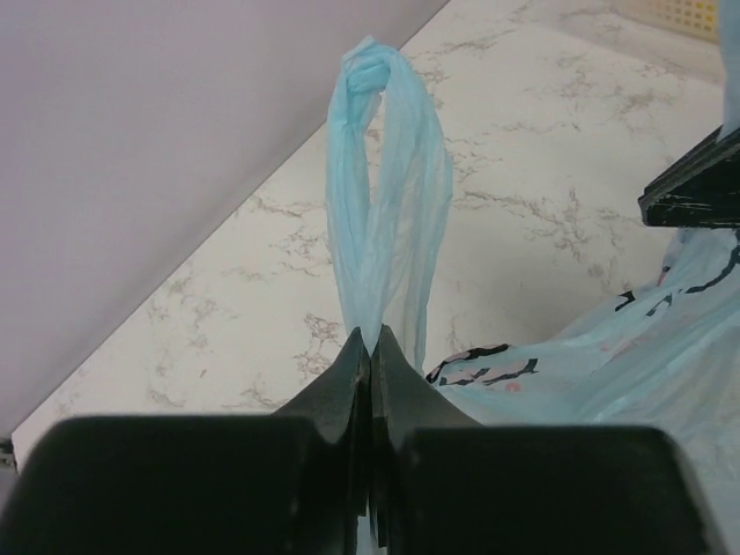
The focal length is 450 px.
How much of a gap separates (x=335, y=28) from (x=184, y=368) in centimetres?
48.2

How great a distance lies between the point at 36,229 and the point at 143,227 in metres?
0.12

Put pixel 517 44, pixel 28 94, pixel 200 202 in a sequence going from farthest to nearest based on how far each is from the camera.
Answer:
pixel 200 202
pixel 517 44
pixel 28 94

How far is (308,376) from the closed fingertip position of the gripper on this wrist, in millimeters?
360

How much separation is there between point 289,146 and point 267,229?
0.14m

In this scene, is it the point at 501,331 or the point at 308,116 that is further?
the point at 308,116

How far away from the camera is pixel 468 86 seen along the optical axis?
0.57 m

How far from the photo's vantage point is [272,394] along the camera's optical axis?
0.50 meters

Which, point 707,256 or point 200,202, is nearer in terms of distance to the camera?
point 707,256

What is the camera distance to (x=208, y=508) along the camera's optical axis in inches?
1.17

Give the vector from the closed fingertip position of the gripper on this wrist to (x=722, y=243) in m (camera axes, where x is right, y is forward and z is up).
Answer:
(0.130, 0.017, 0.032)

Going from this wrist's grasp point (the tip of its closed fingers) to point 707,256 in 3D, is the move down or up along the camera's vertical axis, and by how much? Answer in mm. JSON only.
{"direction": "up", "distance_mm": 27}

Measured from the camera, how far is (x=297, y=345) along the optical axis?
51.3 centimetres

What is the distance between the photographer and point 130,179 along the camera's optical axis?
0.55 meters

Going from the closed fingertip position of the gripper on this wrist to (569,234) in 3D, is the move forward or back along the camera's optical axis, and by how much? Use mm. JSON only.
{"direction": "forward", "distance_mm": 295}

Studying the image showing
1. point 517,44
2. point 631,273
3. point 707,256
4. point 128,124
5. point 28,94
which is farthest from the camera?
point 517,44

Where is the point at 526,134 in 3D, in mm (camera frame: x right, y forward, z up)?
(170, 510, 164)

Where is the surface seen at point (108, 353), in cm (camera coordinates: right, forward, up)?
(-37.5, 62.7, -10.3)

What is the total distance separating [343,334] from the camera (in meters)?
0.50

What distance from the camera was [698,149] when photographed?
0.15 metres

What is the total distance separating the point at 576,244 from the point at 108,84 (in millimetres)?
512

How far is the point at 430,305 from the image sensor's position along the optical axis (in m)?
0.47

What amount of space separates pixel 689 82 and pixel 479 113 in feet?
0.71

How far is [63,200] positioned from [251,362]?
286 mm

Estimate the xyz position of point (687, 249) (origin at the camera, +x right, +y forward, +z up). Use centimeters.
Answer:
(12.1, 17.5, 1.2)

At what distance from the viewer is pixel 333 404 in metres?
0.09

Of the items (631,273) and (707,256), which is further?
(631,273)
